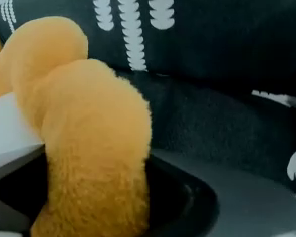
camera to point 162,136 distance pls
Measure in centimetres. 26.3 cm
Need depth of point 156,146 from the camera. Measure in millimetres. 255 mm
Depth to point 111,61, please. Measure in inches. 14.6 in
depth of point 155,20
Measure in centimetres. 25.4 cm
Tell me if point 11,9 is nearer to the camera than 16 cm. No
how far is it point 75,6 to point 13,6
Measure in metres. 0.408 m
